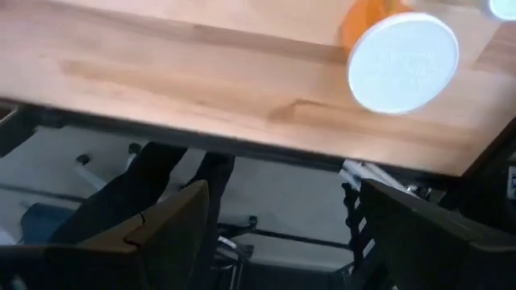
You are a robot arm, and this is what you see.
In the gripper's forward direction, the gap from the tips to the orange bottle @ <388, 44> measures 21mm.
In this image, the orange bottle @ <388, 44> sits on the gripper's right.
